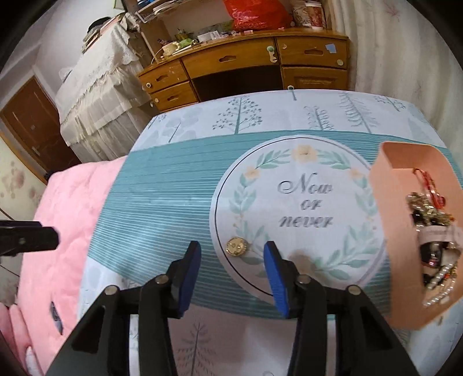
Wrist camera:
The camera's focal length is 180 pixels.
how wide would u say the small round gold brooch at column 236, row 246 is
2.1 cm

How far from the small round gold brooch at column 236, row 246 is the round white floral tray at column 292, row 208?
6.7 cm

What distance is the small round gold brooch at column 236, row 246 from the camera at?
16.5 cm

